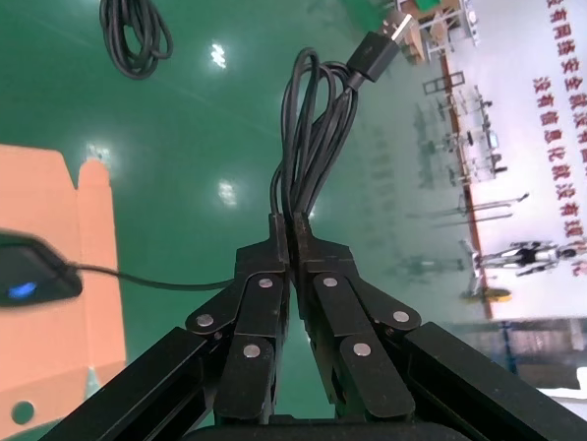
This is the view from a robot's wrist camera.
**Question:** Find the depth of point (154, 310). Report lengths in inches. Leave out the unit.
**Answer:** 27.1

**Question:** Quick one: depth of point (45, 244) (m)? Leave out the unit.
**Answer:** 0.501

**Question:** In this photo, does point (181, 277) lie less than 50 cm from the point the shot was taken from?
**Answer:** No.

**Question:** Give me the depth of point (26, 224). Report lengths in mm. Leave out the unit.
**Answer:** 486

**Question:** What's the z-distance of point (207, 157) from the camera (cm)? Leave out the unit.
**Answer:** 88.5

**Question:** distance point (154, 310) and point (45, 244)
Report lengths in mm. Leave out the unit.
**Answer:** 233

